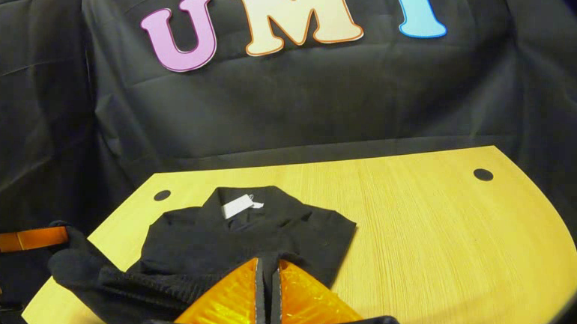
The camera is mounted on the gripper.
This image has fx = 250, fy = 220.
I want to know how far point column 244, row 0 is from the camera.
61.8 centimetres or so.

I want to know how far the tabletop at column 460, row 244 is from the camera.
29.3 centimetres or so.

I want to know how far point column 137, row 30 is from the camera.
68.2 centimetres or so.

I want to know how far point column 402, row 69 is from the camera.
66.7 centimetres or so.

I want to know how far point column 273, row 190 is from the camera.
55.5 centimetres or so.

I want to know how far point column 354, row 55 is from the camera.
67.4 centimetres or so.

